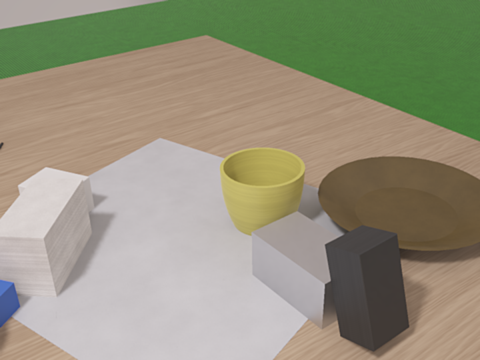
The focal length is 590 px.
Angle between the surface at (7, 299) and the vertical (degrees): 0°
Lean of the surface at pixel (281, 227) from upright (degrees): 90°
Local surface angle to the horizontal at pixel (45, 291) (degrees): 90°
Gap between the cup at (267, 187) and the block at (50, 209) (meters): 0.131 m
